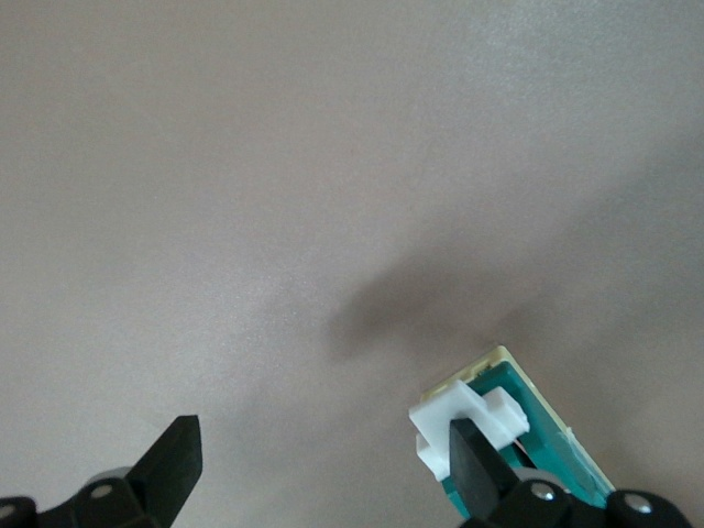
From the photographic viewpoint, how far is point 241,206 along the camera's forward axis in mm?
203

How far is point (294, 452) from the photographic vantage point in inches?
8.55

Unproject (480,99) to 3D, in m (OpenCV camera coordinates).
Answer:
(0.050, -0.067, 0.171)

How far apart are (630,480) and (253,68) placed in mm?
244

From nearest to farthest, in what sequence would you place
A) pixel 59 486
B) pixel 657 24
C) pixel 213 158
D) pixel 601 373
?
pixel 657 24 < pixel 601 373 < pixel 213 158 < pixel 59 486

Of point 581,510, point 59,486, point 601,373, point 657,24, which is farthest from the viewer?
point 59,486

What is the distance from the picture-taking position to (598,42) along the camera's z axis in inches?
6.20

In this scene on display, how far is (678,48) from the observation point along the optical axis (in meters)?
0.152

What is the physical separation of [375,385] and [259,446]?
0.243ft

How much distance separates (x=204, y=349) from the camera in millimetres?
221

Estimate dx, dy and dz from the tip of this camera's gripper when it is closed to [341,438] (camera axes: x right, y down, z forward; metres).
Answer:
(0.004, 0.025, 0.046)

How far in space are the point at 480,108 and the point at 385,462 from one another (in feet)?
0.547

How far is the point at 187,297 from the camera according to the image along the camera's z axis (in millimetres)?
218

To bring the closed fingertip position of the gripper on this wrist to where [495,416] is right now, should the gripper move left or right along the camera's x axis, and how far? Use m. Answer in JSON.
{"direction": "right", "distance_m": 0.058}

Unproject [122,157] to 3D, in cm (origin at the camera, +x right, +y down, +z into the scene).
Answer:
(-11.8, -5.5, 21.4)

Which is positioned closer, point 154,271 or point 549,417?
point 549,417

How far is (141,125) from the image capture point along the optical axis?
20.9 cm

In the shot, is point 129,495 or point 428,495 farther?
point 428,495

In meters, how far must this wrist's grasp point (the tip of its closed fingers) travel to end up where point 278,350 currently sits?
0.056

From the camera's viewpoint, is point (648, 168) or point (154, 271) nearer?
point (648, 168)

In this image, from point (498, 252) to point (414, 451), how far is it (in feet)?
0.334

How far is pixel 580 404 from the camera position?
7.09 inches

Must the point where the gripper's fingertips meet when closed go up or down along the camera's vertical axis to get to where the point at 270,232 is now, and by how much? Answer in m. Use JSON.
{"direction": "up", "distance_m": 0.075}

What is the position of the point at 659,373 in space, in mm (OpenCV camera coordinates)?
(124, 44, 171)

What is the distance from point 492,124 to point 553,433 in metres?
0.121

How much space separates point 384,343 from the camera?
0.196 metres

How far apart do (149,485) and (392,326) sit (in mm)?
113
